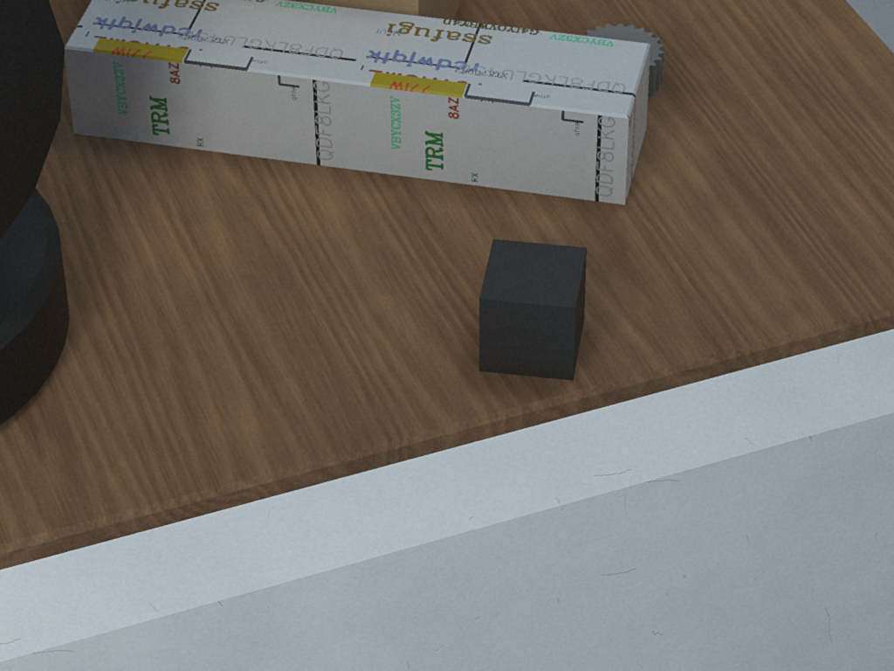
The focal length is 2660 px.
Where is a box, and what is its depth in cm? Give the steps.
Position in the image: (365, 92)
Endpoints: (345, 168), (364, 10)
Size in pixels = sqrt((364 - 345)^2 + (168 - 10)^2) = 159 px
Real size: about 5.5 cm
Distance from the camera = focal length * real size / size in pixels = 2660 * 5.5 / 159 = 92.0 cm
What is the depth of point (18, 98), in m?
0.77
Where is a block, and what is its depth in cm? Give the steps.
Position in the image: (532, 309)
Endpoints: (525, 375), (538, 242)
Size in pixels = sqrt((538 - 525)^2 + (375 - 242)^2) = 134 px
Real size: about 4.1 cm
Distance from the camera = focal length * real size / size in pixels = 2660 * 4.1 / 134 = 81.4 cm
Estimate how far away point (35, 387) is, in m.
0.81
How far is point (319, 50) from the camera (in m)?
0.89
